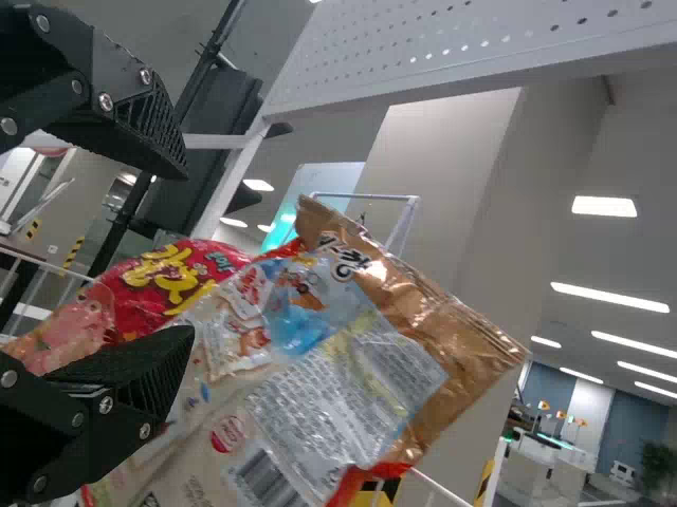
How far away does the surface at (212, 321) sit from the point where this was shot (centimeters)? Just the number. 22
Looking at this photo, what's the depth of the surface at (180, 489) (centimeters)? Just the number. 18
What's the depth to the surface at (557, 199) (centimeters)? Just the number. 185
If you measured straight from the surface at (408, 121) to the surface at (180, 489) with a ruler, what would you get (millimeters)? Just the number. 1872
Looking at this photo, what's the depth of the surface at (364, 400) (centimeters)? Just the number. 19
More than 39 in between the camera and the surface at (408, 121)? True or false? True
